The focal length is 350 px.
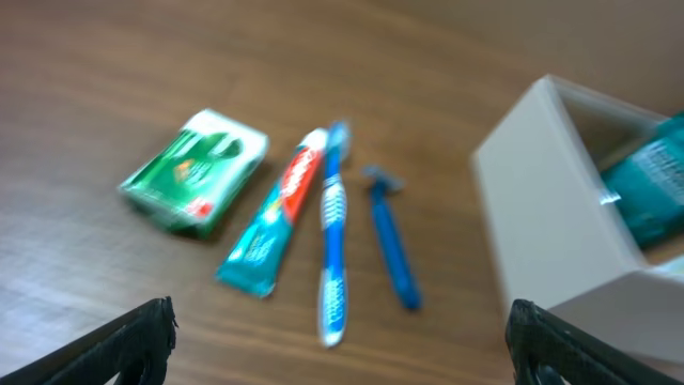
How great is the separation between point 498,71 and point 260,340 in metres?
0.514

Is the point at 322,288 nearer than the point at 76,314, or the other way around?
the point at 76,314

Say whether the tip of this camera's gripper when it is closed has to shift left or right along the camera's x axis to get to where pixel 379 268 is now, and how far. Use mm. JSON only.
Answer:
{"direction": "right", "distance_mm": 28}

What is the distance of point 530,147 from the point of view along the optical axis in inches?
11.11

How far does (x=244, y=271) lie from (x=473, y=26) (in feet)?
1.769

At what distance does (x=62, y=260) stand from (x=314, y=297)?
14.7 cm

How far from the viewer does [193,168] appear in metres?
0.225

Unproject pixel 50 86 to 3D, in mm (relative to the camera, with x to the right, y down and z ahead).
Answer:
(-225, -83, 264)

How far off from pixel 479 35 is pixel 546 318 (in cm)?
59.3

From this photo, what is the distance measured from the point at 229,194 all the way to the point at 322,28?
30.3 cm

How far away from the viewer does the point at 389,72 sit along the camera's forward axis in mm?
429

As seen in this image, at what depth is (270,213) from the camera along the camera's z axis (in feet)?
0.784

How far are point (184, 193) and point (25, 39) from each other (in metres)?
0.220

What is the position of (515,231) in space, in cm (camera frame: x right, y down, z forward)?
(13.7, 3.0, 27.6)

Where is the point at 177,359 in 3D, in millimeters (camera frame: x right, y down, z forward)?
(-88, 89, 183)

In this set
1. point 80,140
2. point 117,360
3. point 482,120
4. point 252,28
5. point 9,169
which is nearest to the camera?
point 117,360

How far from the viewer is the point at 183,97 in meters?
0.298

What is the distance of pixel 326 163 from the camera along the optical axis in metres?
0.293

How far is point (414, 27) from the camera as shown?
0.530 m

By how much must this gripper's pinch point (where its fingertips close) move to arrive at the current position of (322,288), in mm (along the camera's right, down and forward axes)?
(-13, 30, 137)

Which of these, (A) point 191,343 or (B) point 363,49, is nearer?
(A) point 191,343

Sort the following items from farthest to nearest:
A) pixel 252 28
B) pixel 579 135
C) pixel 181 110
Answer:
pixel 252 28 > pixel 579 135 > pixel 181 110

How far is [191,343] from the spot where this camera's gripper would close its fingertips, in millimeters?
134

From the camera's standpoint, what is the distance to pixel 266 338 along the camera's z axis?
0.666 feet

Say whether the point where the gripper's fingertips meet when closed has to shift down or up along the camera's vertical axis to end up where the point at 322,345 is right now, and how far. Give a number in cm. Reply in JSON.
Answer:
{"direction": "down", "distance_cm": 5.9}

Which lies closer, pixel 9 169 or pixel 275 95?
pixel 9 169

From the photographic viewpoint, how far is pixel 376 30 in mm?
487
